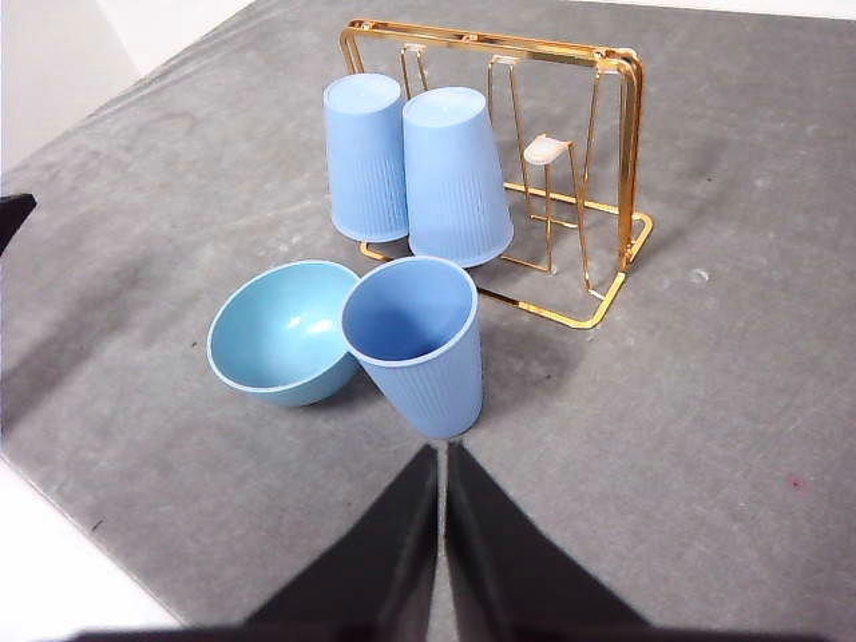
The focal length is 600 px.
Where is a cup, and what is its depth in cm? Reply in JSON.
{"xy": [416, 343], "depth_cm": 41.2}
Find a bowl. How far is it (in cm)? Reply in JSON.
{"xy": [280, 332], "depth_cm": 47.7}
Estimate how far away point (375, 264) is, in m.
0.532
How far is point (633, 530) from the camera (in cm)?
34.7
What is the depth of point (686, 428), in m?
0.379
